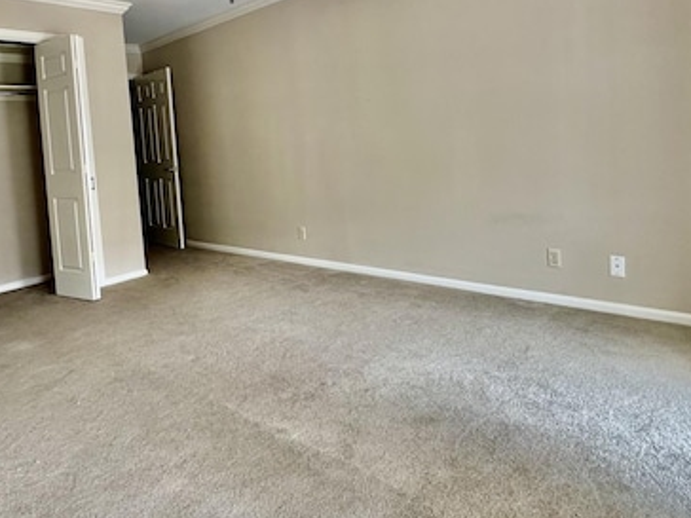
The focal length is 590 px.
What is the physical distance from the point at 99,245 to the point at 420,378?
10.4 feet

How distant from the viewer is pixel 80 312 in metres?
4.20

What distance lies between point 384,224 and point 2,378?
3.06m

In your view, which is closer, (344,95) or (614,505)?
(614,505)

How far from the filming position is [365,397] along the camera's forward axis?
2.67 m

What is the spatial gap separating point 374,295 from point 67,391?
7.76ft

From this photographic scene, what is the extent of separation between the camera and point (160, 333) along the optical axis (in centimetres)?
368

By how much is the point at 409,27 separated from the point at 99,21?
2.65 meters

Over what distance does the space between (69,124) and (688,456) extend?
438cm

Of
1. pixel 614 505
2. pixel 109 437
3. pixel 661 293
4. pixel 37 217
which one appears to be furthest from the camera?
pixel 37 217

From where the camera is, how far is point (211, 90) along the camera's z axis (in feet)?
20.2

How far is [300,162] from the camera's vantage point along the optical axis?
549 cm

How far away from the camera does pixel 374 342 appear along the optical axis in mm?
3430

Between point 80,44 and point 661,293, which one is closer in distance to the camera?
point 661,293

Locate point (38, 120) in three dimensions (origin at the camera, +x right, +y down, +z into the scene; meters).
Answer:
(-2.76, -1.25, 5.06)

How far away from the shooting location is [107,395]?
2697mm

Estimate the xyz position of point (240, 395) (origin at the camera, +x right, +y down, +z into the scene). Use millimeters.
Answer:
(-495, 635, 2699)

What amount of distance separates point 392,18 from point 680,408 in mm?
3315

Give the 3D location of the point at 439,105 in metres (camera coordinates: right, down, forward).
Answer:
(0.66, -1.11, 4.42)

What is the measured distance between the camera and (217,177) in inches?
250

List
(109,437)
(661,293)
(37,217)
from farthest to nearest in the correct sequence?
(37,217)
(661,293)
(109,437)

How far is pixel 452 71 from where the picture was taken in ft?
14.1

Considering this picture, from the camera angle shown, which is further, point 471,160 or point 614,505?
point 471,160
